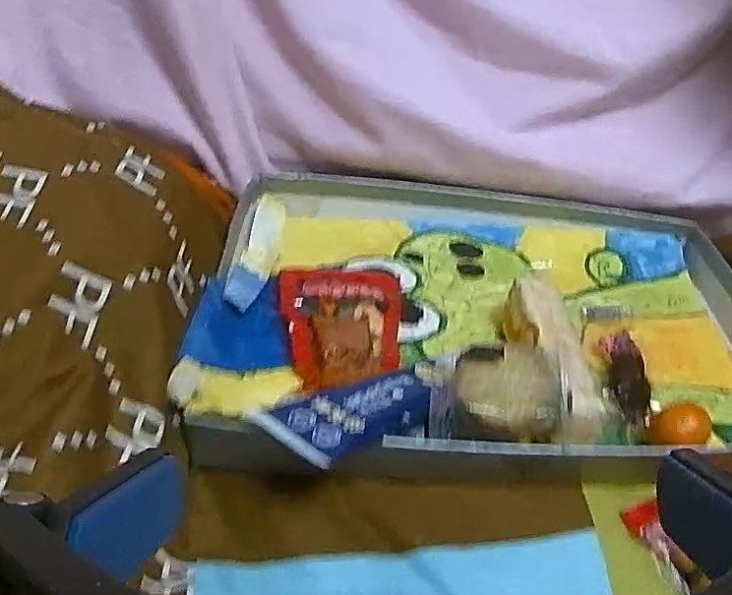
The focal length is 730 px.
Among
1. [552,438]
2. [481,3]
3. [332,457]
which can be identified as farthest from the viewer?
[481,3]

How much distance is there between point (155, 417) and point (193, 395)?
0.023 metres

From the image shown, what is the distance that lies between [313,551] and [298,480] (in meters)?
0.040

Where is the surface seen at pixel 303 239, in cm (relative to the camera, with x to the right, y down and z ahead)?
(-4.4, -4.0, 51.3)

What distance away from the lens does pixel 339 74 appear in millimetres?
491

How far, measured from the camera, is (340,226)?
20.77 inches

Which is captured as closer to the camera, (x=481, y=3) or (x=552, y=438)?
(x=552, y=438)

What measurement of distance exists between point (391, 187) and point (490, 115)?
0.090m

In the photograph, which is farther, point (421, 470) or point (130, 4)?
point (130, 4)

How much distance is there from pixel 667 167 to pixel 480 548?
365 mm

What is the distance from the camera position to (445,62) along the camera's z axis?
20.34 inches

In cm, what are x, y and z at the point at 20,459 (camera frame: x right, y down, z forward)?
(-13.8, 6.5, 26.5)

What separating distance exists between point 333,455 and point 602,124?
0.378m

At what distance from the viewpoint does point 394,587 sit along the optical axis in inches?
12.16

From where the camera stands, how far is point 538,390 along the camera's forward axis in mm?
341

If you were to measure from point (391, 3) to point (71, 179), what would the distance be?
0.276 metres

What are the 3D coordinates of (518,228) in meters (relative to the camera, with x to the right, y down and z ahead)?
(0.113, -0.051, 0.539)

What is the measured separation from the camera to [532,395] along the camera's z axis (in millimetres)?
340

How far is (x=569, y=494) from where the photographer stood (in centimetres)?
35.0

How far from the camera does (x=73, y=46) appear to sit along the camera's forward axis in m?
0.469

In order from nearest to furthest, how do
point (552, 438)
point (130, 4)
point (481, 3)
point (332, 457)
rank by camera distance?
point (332, 457), point (552, 438), point (130, 4), point (481, 3)

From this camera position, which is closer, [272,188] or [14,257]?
[14,257]

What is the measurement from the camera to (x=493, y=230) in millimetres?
536
